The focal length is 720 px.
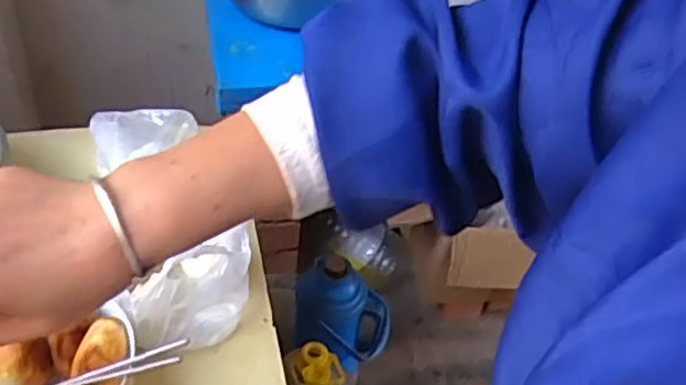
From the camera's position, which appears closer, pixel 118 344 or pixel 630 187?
pixel 630 187

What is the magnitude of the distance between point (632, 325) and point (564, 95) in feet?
0.375

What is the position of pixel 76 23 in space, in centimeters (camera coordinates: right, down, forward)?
(-65.4, -41.3, 169.9)

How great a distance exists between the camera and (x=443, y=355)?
1.631 meters

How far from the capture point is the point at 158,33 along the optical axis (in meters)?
1.836

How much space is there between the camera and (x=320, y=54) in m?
0.386

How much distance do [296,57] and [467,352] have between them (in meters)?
0.843

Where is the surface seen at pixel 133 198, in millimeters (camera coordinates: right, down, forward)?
(-110, 3, 369)

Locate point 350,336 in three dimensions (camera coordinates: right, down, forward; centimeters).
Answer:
(1.1, 27.9, 140.7)

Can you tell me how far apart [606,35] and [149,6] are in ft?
5.340

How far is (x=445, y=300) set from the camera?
167.1cm

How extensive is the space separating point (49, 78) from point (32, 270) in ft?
4.962

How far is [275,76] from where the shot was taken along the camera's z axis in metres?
1.145

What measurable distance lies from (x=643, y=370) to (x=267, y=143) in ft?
0.700

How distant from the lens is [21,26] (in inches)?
63.02

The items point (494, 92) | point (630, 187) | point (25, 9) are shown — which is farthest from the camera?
point (25, 9)

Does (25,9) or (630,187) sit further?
(25,9)

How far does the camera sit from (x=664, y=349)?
25.2 centimetres

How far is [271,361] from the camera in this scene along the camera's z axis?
30.80 inches

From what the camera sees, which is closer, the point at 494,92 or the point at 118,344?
the point at 494,92

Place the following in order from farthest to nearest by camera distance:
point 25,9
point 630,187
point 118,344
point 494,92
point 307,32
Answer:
1. point 25,9
2. point 118,344
3. point 307,32
4. point 494,92
5. point 630,187

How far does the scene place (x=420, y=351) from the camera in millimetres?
1621

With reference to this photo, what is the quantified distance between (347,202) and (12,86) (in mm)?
1455
